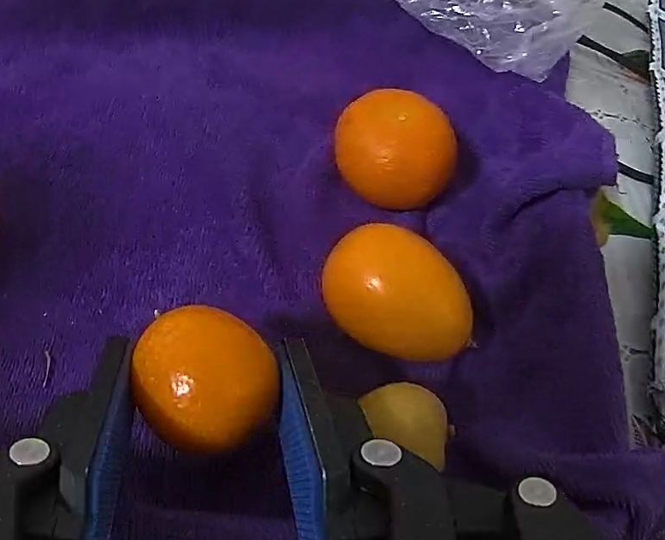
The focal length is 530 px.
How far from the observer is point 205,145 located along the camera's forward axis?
176mm

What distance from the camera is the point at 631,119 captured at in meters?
0.228

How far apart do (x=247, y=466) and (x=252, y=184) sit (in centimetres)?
9.0

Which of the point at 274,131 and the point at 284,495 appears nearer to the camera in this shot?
the point at 284,495

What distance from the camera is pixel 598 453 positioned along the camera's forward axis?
0.347 ft

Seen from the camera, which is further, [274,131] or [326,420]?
[274,131]

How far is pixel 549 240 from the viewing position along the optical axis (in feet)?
0.483

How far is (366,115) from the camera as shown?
158 mm

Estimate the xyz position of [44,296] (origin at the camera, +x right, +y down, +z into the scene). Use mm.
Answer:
(-84, 9, 138)

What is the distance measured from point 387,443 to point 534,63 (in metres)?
0.141

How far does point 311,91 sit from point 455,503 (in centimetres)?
16.2

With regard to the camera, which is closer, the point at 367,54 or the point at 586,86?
the point at 367,54

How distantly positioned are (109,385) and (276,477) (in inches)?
2.03

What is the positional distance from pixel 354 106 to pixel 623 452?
126 mm

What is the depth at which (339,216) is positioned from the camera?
0.544 ft

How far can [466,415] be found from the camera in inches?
5.30

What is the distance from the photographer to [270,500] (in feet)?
0.393

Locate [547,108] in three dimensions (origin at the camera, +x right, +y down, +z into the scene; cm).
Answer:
(7.3, -5.0, 15.8)

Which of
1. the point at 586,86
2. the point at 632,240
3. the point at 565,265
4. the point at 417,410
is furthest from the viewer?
the point at 586,86

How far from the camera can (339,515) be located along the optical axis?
0.074 meters

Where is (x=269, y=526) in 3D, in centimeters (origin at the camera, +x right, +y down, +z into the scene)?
(-1.0, 4.9, 9.2)

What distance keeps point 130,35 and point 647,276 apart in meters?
0.238

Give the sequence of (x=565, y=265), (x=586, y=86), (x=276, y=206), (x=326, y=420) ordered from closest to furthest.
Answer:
(x=326, y=420) < (x=565, y=265) < (x=276, y=206) < (x=586, y=86)
